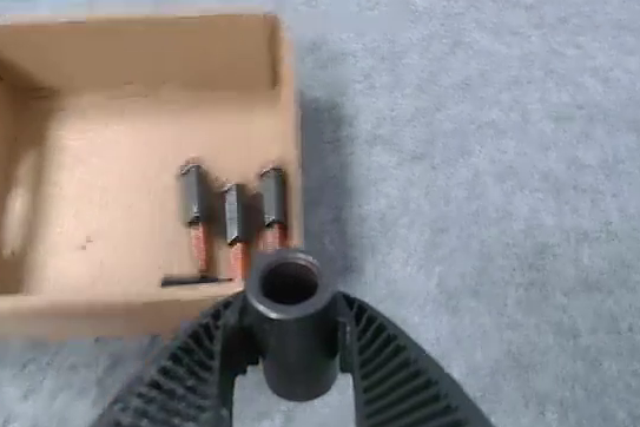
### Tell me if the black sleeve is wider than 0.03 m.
no

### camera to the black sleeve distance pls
0.115 m, roughly.

